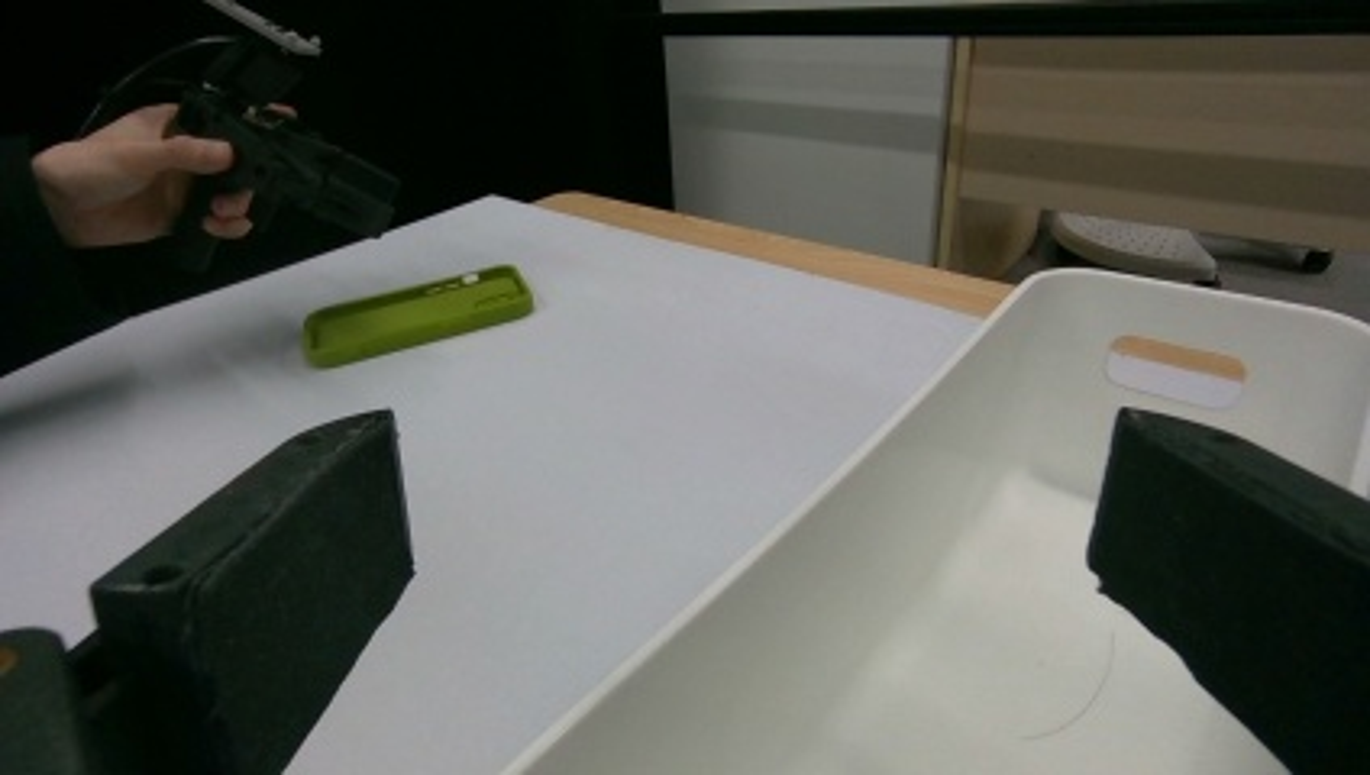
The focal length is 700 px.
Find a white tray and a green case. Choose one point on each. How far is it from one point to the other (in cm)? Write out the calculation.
White tray: pixel (909, 644), depth ≈ 23.4 cm
Green case: pixel (360, 330), depth ≈ 48.4 cm
Difference across the image ≈ 32.4 cm
Depth difference = 48.4 - 23.4 = 25.0 cm
Straight-line distance = √(difference across the image² + depth difference²) = √(32.4² + 25.0²) = 40.9 cm
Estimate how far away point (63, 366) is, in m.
0.49
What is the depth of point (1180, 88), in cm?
113.0
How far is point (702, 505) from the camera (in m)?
0.30
